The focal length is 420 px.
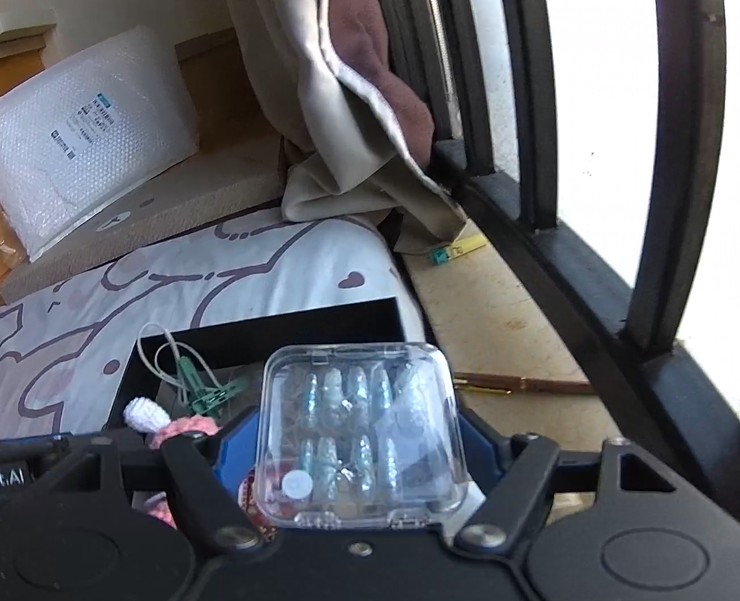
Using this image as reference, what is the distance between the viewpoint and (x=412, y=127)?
0.45 metres

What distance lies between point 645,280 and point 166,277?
0.49 metres

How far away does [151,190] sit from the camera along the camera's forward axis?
61.7cm

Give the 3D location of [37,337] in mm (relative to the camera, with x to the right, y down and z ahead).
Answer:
(-455, 47, 441)

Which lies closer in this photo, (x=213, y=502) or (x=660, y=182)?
(x=213, y=502)

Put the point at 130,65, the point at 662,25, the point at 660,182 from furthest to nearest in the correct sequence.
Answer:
1. the point at 130,65
2. the point at 660,182
3. the point at 662,25

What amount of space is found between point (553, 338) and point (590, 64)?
0.25m

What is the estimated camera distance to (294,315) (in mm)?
283

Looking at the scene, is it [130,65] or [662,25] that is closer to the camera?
[662,25]

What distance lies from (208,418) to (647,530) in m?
0.26

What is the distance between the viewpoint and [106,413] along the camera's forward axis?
319 millimetres

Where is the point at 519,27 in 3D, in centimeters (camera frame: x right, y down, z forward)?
(9.8, -18.0, 22.1)

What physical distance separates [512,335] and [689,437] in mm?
234

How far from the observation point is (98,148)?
0.60m

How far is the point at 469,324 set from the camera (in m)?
0.41

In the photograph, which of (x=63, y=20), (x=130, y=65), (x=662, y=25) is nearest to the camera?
(x=662, y=25)

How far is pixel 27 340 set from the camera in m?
0.44

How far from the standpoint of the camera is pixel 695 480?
14.5 centimetres

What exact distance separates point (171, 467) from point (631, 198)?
0.879 ft

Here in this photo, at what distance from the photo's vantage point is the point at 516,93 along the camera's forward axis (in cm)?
26.3

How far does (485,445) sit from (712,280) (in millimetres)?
171

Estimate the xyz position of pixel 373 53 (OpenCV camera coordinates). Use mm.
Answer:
(5, -285, 426)

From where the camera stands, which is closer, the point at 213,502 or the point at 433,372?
the point at 213,502
